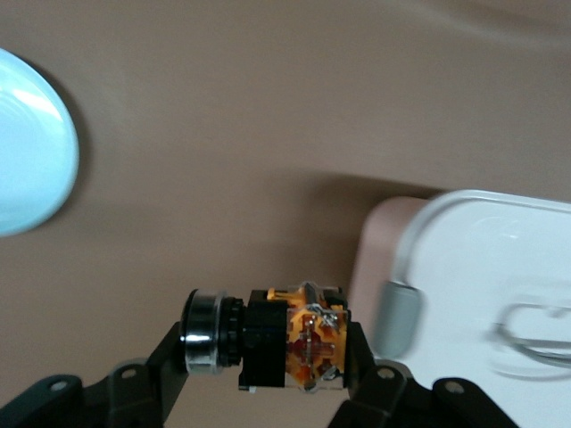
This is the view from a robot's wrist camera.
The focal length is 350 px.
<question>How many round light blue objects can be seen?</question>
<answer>There is one round light blue object.</answer>
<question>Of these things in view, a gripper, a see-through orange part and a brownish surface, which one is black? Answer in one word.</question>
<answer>Gripper</answer>
<question>Given point (x=369, y=374) and the spot seen at (x=289, y=343), return the one farther from the camera.</question>
<answer>The spot seen at (x=289, y=343).</answer>
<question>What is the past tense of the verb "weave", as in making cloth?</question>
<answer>The past tense of "weave" is "wove".</answer>
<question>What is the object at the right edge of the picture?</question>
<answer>It is a pale pink container with a white lid.</answer>
